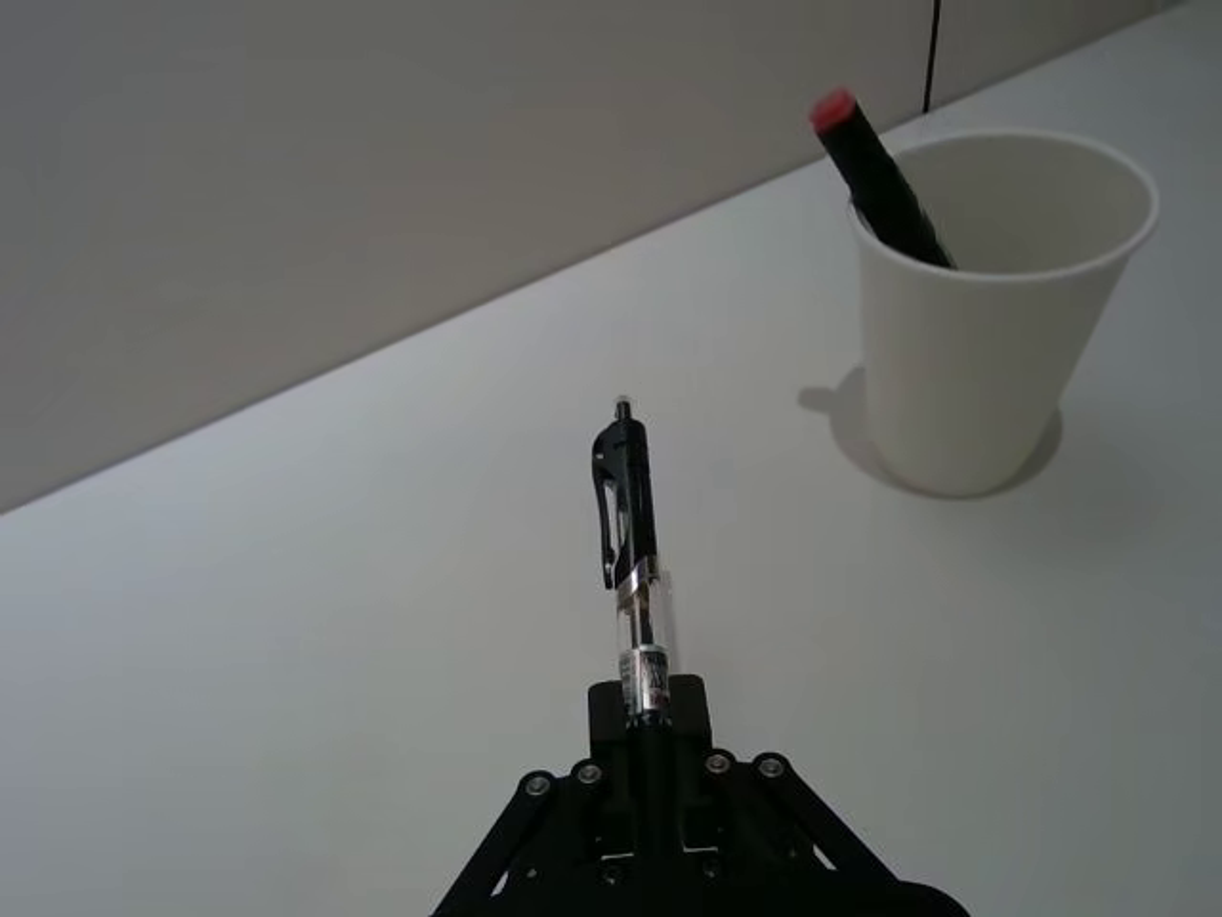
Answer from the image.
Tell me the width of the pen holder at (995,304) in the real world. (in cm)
9 centimeters
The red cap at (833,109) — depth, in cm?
26 centimeters
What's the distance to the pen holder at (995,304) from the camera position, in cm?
24 centimeters
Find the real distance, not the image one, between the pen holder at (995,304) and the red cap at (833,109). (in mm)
86 millimeters
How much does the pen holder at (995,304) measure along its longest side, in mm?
136 millimeters
